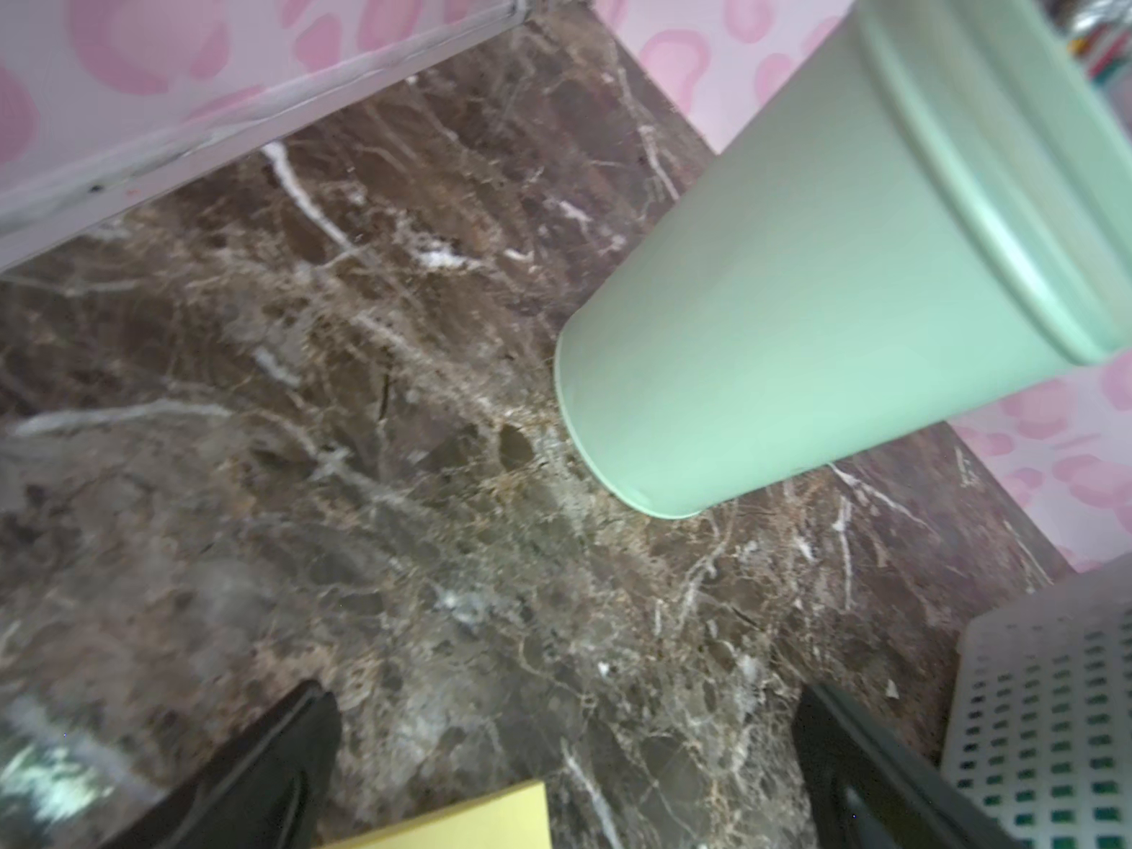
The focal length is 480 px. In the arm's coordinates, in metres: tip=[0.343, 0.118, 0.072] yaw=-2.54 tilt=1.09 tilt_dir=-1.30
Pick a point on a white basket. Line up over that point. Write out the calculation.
White basket: at (1079, 752)
Going straight down, the gripper lands at: (462, 714)
Error right in the image ~ 0.224 m
Error up in the image ~ -0.012 m
Image right, in the arm's axes = (cos(yaw), sin(yaw)) = (cos(-2.54), sin(-2.54)) = (-0.824, -0.566)
Image up, in the arm's axes = (-sin(yaw), cos(yaw)) = (0.566, -0.824)
Move = error right * image right + error up * image up = 0.224 * (-0.824, -0.566) + (-0.012) * (0.566, -0.824) = (-0.191, -0.117) m
Goal = tip + move = (0.343, 0.118) + (-0.191, -0.117) = (0.152, 0.001) m
Distance to move = sqrt((-0.191)**2 + (-0.117)**2) = 0.224 m
Lined up before moving (within 0.02 m)? 0.224 >= 0.02, so no
